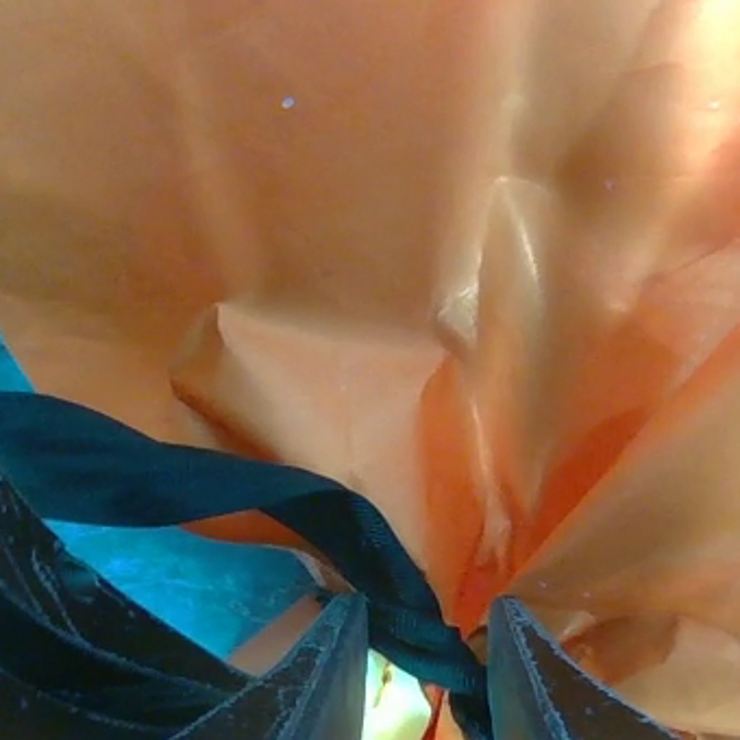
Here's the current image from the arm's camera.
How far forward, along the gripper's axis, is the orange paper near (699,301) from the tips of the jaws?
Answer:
about 1.3 in
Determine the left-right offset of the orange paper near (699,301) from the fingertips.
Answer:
1.8 in right
